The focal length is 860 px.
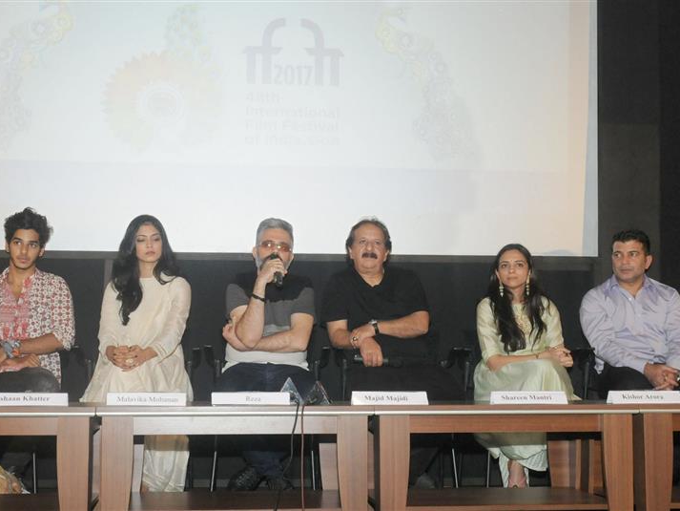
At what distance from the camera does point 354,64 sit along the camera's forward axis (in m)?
4.53

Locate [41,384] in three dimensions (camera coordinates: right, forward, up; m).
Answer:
(-1.26, 3.58, -0.54)

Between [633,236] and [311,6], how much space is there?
6.52 feet

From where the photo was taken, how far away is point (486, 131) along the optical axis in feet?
15.1

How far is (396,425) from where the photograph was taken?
104 inches

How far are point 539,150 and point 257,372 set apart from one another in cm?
200

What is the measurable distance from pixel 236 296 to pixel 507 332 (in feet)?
3.88

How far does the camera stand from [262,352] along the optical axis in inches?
146

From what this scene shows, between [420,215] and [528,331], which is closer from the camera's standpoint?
[528,331]

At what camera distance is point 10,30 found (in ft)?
14.2

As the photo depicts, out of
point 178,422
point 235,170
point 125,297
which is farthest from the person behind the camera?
point 235,170

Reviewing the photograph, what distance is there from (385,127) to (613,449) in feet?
7.45

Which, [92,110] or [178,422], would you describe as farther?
[92,110]

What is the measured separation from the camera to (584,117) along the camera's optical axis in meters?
4.71

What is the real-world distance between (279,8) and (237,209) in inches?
42.8

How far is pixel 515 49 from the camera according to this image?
15.3 ft

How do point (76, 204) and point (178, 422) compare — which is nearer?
point (178, 422)

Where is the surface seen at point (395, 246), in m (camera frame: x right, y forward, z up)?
(0.28, 4.48, 0.04)

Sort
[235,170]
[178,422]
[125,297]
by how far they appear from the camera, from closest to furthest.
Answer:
[178,422], [125,297], [235,170]

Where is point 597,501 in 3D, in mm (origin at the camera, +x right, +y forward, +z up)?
(831, 2845, -796)

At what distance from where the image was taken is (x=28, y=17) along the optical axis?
4.33 m

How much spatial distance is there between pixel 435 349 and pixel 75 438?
1850 mm

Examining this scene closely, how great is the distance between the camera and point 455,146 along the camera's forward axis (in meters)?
4.57
